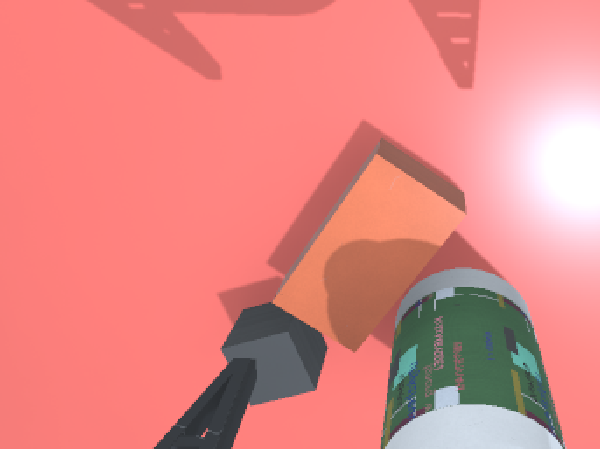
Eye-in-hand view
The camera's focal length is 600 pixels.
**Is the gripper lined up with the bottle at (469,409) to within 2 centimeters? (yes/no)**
no

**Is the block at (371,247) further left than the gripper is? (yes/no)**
yes

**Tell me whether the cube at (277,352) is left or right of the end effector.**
left

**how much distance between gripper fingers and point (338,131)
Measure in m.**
about 0.123 meters

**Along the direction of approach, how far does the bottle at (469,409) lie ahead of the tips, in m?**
about 0.032 meters

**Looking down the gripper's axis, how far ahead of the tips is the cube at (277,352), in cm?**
about 9.2 centimeters

